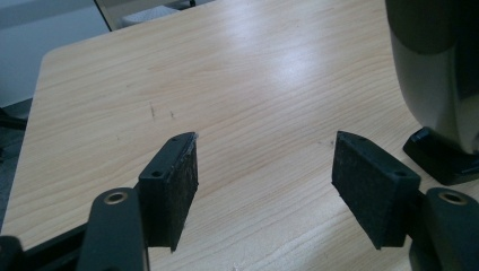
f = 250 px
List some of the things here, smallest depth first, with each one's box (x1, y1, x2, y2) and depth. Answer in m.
black plastic object: [0, 132, 198, 271]; 0.070 m
black plastic object: [332, 131, 420, 248]; 0.093 m
black plastic object: [403, 128, 479, 185]; 0.181 m

